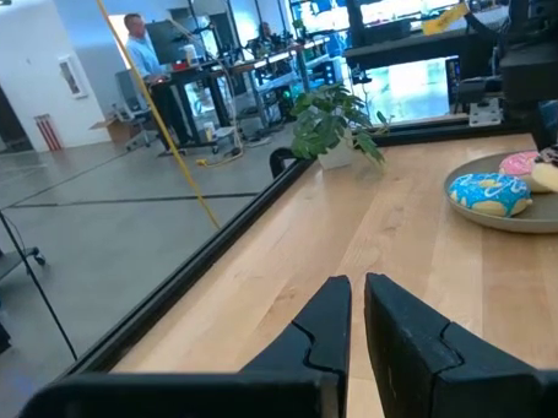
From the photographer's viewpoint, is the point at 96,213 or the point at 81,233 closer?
the point at 81,233

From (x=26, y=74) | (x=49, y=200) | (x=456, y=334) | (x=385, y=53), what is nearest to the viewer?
(x=456, y=334)

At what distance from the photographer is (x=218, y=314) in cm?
38.8

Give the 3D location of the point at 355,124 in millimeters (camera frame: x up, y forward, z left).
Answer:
(140, 654, -128)

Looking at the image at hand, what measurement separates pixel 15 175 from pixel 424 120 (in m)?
5.53

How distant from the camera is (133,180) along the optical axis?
4.08m

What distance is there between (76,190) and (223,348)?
4379 mm

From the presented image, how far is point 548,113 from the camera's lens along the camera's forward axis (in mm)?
352

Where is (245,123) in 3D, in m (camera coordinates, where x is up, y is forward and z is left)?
(0.950, 4.472, 0.354)

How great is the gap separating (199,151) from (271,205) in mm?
3996

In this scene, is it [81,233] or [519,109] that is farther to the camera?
[81,233]

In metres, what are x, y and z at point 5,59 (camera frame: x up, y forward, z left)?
(1.848, 5.229, 3.363)

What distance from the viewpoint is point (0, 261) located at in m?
2.68

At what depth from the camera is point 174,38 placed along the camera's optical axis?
3.93 m

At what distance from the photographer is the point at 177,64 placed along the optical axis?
3.82 metres

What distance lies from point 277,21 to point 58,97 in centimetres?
314.6

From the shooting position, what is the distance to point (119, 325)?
0.39m

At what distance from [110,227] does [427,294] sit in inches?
120.44

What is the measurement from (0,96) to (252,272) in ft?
20.25

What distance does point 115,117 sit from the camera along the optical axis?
5508 mm

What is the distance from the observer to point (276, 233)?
0.52 m

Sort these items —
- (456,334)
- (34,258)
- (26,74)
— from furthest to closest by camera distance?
(26,74)
(34,258)
(456,334)

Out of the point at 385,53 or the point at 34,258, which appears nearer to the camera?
the point at 385,53
